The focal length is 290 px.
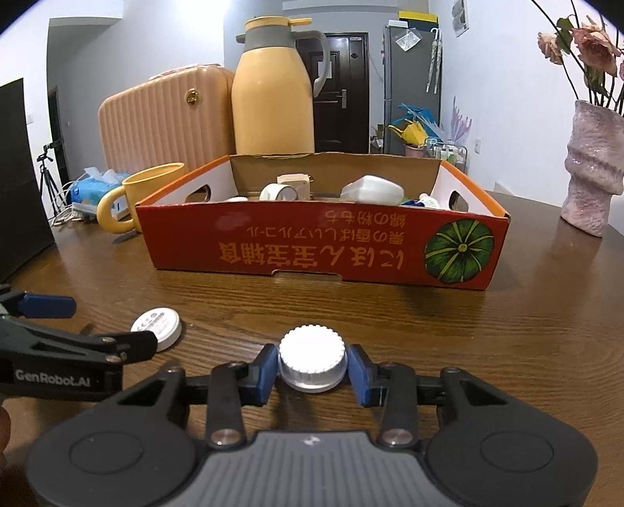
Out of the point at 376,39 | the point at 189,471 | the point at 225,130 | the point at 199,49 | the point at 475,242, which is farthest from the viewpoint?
the point at 376,39

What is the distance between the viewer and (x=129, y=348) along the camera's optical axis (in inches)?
5.10

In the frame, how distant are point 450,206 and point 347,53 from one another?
4549mm

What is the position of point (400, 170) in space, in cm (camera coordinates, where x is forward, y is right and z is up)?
(39.8, 12.7, 12.1)

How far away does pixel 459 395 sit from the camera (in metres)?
0.067

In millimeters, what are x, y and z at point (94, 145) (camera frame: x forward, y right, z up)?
(2788, -2759, 1464)

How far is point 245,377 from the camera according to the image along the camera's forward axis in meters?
0.094

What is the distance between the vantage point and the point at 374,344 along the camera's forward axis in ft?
0.591

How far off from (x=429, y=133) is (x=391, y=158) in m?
2.156

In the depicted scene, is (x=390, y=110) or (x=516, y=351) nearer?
(x=516, y=351)

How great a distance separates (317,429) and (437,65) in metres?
3.093

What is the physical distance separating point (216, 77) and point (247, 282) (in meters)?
0.379

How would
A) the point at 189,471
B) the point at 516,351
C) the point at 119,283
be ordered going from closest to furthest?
the point at 189,471
the point at 516,351
the point at 119,283

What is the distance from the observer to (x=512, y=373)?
0.478 ft

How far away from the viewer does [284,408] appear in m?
0.140

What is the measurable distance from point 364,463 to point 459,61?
8.143 feet

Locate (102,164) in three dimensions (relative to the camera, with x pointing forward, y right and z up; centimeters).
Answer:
(289.8, -263.5, 120.6)

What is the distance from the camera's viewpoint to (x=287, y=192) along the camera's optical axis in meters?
0.334

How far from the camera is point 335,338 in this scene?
0.477 ft

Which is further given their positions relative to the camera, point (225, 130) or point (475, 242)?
point (225, 130)

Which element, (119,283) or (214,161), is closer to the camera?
(119,283)

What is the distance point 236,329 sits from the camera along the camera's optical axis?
19.7 cm

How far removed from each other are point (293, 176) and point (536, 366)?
0.353 m
